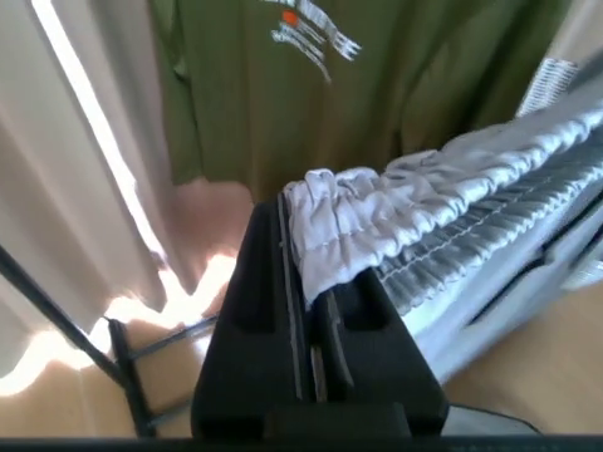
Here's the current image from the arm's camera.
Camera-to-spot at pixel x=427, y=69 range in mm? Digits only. 382
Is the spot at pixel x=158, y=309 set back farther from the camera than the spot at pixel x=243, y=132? Yes.
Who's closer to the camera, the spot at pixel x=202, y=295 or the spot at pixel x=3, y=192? spot at pixel x=3, y=192
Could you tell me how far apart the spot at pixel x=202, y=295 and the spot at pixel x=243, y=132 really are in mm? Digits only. 570
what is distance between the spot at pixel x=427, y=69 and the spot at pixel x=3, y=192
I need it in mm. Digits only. 622
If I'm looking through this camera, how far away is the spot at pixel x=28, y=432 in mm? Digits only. 860
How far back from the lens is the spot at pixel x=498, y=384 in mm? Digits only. 934
